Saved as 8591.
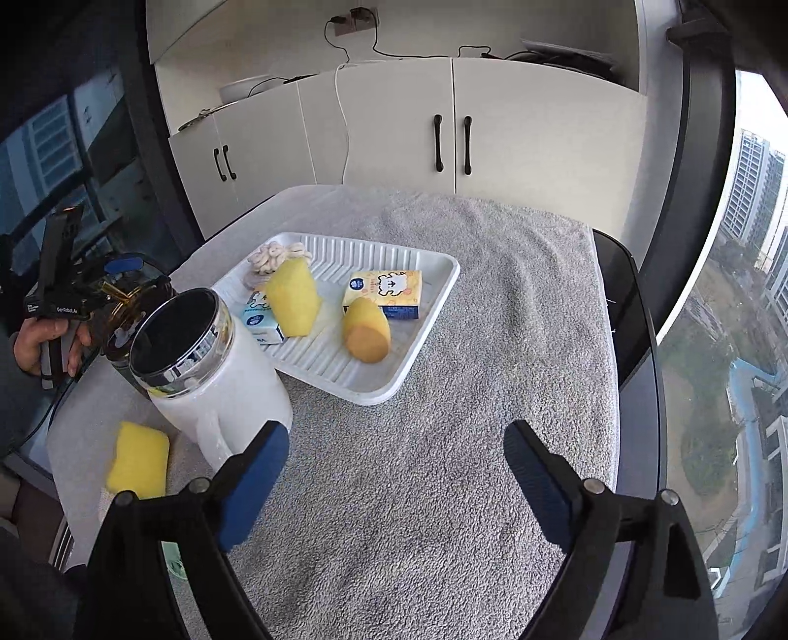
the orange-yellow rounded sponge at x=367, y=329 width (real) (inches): 1.6
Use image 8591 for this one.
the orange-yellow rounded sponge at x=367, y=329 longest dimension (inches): 2.4
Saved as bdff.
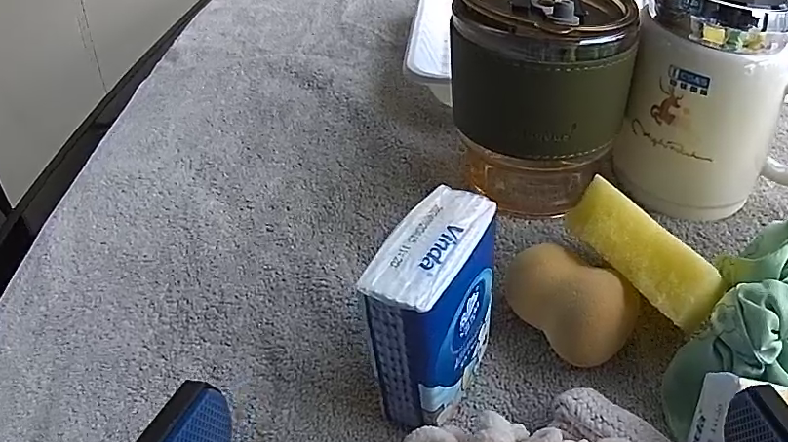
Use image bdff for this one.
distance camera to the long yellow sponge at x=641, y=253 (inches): 8.6
